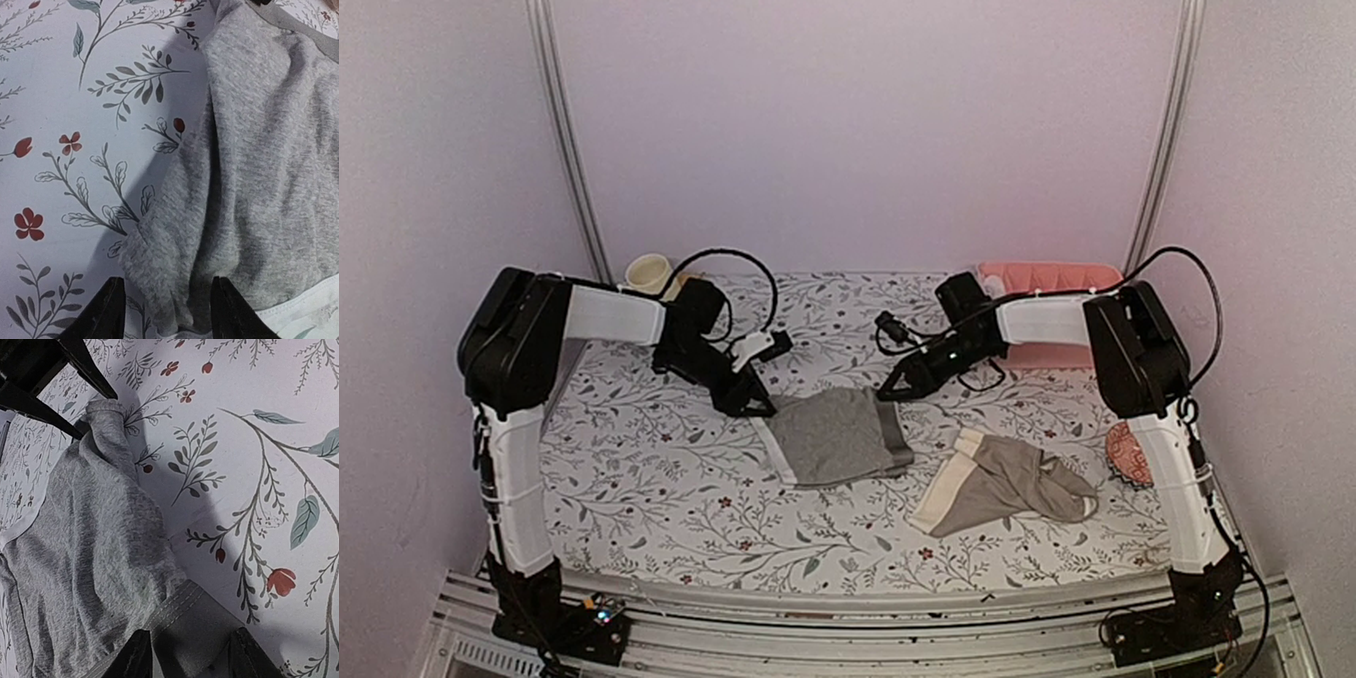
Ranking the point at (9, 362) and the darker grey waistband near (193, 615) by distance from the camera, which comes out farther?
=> The point at (9, 362).
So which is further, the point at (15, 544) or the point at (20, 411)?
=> The point at (15, 544).
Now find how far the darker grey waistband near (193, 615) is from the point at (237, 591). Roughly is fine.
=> 2 centimeters.
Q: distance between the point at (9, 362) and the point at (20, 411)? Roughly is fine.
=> 4 centimeters.
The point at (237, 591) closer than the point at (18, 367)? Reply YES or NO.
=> YES.
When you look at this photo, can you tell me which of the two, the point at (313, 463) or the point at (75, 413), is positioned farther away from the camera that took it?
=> The point at (75, 413).
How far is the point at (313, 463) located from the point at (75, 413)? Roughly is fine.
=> 26 centimeters.
